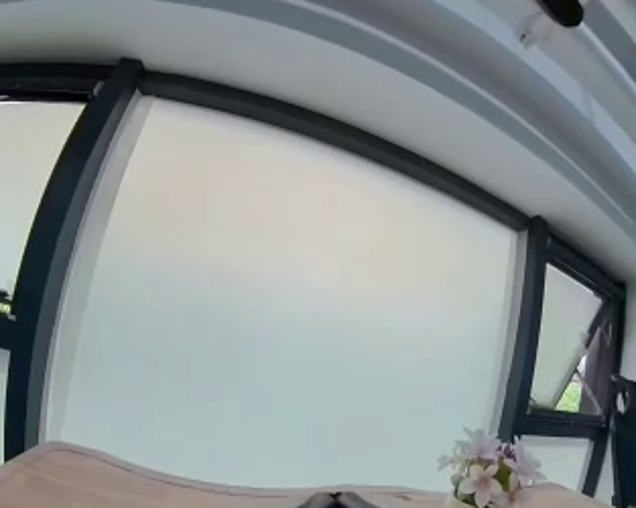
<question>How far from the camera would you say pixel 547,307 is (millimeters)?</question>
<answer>1280</answer>
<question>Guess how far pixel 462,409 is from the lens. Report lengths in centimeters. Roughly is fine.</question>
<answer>99</answer>
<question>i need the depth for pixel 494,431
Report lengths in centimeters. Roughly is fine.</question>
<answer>98</answer>
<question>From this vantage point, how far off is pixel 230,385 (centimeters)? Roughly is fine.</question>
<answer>83</answer>
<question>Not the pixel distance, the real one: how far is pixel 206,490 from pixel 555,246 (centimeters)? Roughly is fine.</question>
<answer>160</answer>
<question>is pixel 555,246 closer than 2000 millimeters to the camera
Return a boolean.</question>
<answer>True</answer>
